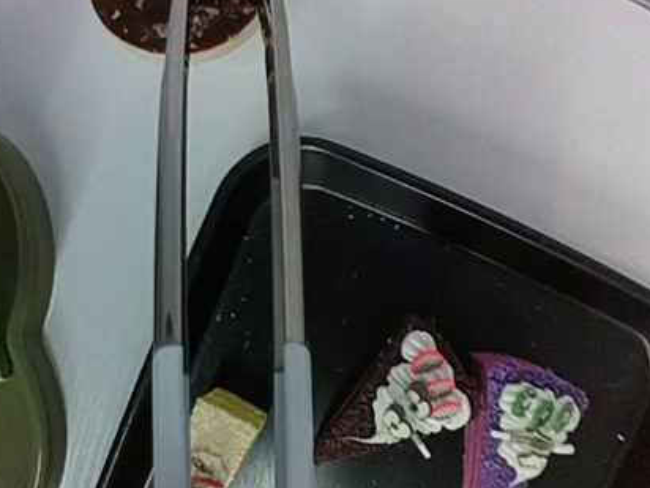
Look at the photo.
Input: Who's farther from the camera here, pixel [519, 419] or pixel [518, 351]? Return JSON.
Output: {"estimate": "pixel [518, 351]"}
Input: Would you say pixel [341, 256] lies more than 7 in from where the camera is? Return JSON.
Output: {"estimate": true}
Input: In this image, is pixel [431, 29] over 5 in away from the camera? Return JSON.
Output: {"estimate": true}
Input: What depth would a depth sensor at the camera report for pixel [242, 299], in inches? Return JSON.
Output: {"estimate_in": 9.5}
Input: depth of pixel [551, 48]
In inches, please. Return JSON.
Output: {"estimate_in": 10.0}
